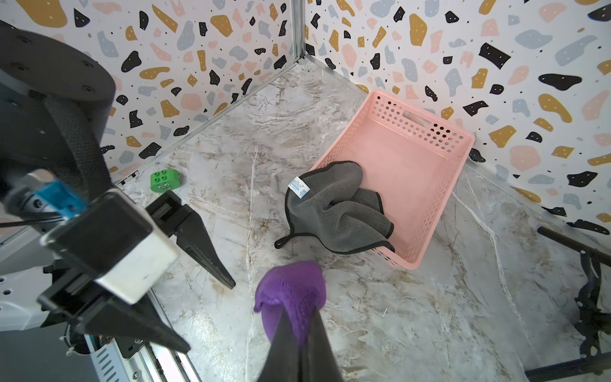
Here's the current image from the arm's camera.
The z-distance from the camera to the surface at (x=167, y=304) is 42 centimetres.
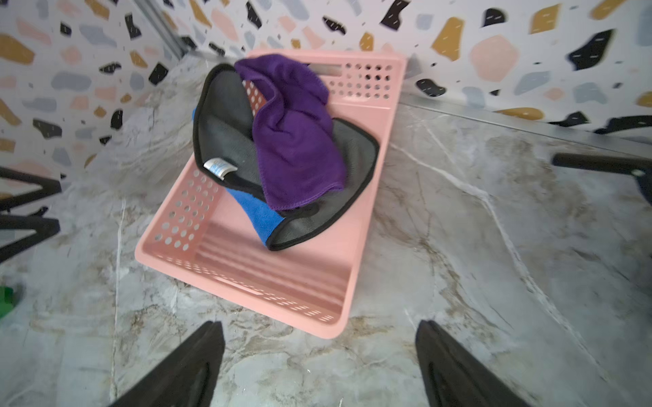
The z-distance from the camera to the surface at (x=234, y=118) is 34 centimetres.
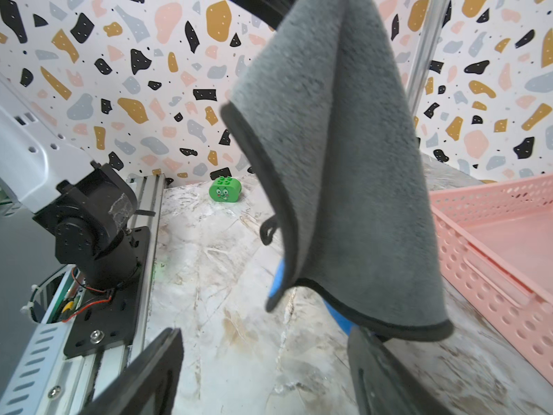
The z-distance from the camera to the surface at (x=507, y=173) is 54 centimetres.
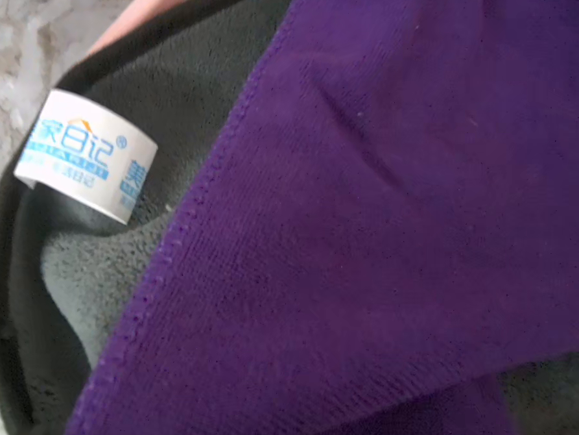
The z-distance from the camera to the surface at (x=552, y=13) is 20 centimetres.
